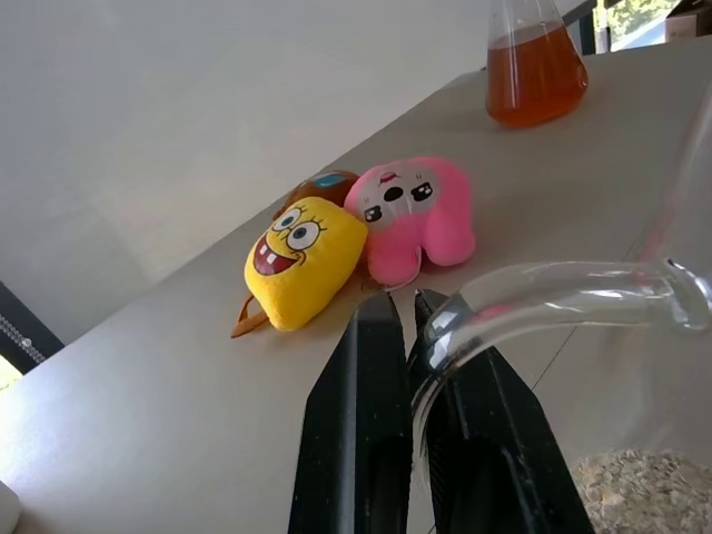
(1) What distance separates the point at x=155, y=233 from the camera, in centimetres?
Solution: 59.5 centimetres.
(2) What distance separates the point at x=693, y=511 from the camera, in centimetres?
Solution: 13.7 centimetres.
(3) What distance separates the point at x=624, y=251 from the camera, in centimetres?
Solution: 21.9 centimetres.
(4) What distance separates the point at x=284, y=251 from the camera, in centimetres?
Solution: 28.7 centimetres.
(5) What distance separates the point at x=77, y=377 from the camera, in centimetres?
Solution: 36.6 centimetres.
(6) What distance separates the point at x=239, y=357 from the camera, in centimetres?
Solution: 30.1 centimetres.
